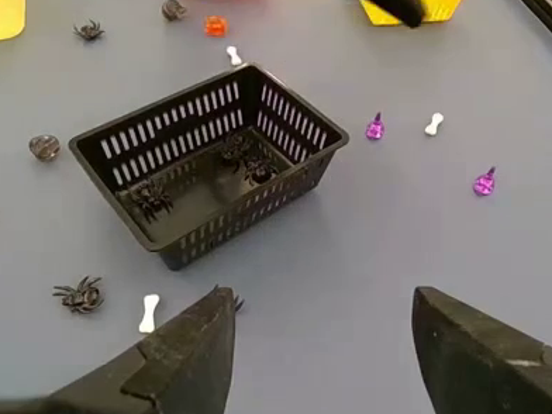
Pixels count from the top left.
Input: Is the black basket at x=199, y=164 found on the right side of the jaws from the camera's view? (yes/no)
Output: No.
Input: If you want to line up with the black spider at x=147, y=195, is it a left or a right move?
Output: That's left.
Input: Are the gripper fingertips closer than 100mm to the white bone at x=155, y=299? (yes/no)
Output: No.
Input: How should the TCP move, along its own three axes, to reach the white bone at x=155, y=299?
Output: Move 90mm to the left, 85mm down and 161mm forward.
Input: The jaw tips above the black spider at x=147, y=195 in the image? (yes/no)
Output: No.
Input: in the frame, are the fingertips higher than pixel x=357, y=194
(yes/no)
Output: No.
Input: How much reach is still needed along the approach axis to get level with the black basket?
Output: 262mm along the approach axis.
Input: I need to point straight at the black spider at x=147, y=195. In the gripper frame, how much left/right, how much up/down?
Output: Go 110mm to the left and 37mm down.
